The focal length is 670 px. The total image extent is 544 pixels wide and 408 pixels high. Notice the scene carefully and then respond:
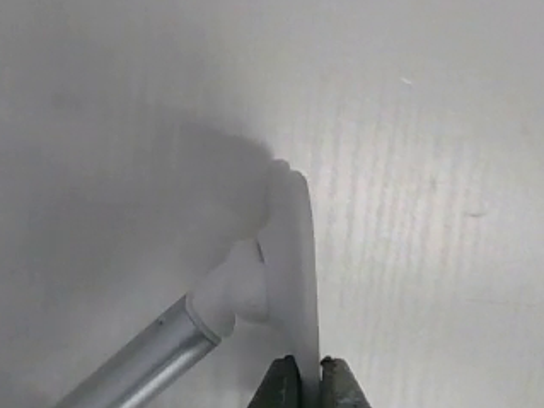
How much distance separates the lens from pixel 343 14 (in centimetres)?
18.2

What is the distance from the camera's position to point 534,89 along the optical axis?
7.52 inches

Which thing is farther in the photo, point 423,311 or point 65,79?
point 423,311

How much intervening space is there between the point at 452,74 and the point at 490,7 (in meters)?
0.020

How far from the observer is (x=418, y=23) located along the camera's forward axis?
185mm

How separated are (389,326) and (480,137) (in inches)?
2.40

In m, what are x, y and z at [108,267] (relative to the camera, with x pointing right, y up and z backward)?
(-0.044, -0.018, -0.185)

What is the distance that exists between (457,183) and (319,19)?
6.0cm

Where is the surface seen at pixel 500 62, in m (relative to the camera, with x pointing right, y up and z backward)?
(0.064, 0.039, -0.189)

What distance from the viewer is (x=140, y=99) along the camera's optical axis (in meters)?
0.180

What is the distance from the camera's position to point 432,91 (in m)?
0.188

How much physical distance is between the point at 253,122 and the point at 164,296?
5.4 centimetres

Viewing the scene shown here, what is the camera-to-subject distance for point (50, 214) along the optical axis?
0.595 ft

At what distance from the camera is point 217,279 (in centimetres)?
17.5

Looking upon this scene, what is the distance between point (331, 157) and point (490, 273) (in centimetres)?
6.1

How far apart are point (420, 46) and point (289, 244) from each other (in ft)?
0.214

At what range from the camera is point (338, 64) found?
0.184m

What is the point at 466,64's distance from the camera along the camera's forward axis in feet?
0.617

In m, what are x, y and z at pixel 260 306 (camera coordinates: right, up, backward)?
(-0.003, -0.026, -0.170)
